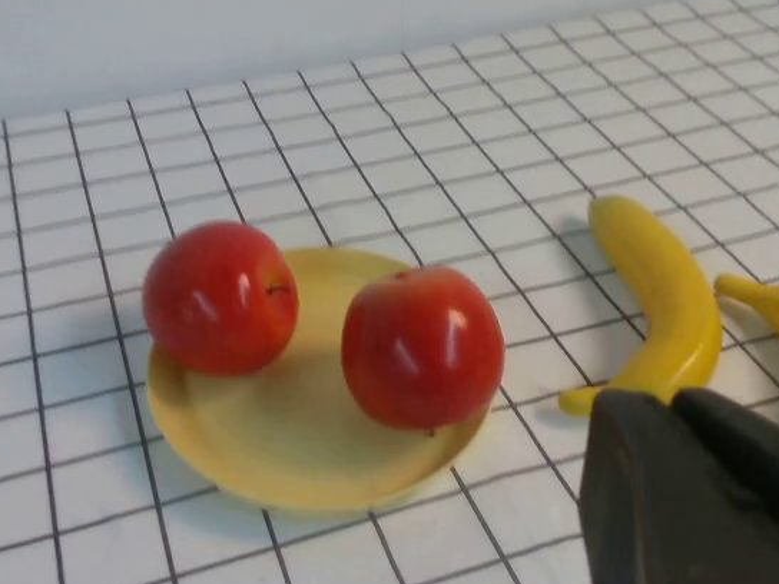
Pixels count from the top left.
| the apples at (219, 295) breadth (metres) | 0.08 |
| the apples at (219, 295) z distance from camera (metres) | 0.42 |
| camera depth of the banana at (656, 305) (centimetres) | 47 |
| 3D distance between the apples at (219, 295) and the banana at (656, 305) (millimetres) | 233 |
